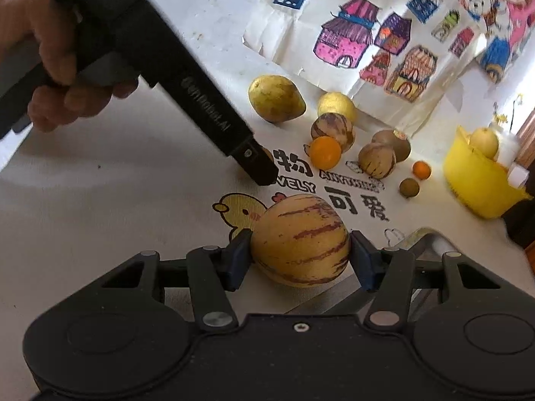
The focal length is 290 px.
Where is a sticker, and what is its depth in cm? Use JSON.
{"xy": [343, 41], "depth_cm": 37.5}
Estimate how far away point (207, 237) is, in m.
0.158
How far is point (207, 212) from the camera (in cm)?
17.3
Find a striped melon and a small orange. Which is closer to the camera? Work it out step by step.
Striped melon: pixel (299, 243), depth ≈ 12.0 cm
Small orange: pixel (324, 152), depth ≈ 28.3 cm
Comparison: 12.0 < 28.3
Closer to the camera: striped melon
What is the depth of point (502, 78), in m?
0.489
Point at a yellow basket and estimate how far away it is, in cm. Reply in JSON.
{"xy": [479, 182], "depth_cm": 42.4}
